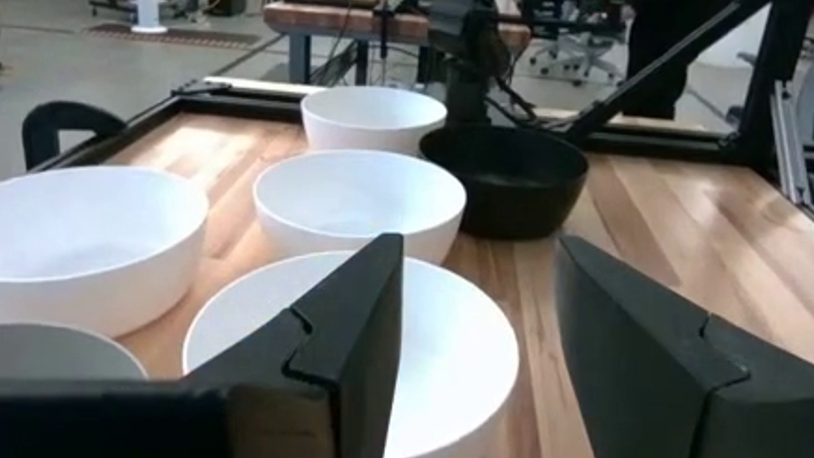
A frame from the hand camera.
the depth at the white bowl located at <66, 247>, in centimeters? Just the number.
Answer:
44.3
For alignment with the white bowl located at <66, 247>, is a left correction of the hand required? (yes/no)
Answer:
Yes
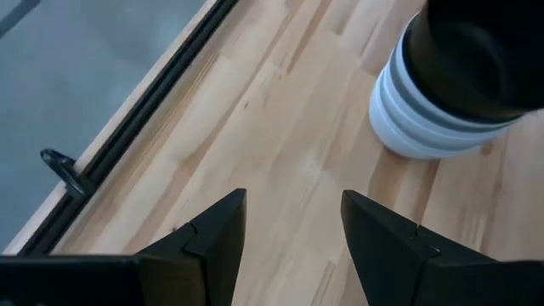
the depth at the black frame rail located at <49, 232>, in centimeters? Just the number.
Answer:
31.8
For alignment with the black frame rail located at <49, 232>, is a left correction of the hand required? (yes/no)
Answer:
Yes
